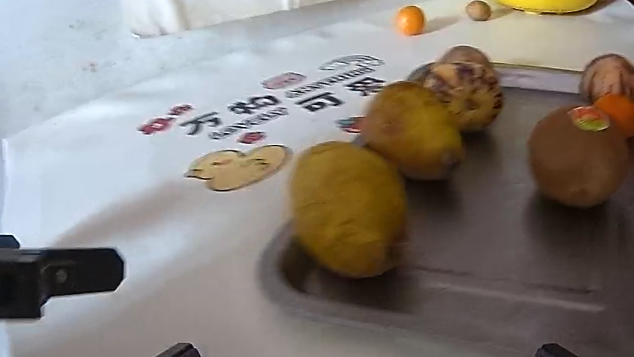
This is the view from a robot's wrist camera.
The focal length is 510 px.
If something struck the grey tray at (504, 267) on its left as seen in the photo, would the grey tray at (504, 267) move toward the middle or the edge of the frame?
the edge
If air were blown at the grey tray at (504, 267) from the outside inward toward the photo's middle, which way would the grey tray at (504, 267) be pushed, right or left?
left
